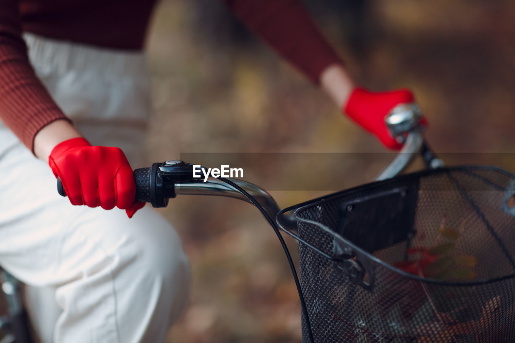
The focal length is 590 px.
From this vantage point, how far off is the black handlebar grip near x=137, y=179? 703mm.
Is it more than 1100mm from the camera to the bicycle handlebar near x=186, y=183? No.
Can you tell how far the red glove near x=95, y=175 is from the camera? 701mm.
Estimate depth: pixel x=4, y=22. 795mm.
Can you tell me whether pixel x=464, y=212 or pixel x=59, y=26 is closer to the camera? Pixel x=464, y=212.
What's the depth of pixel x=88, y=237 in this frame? 793mm.
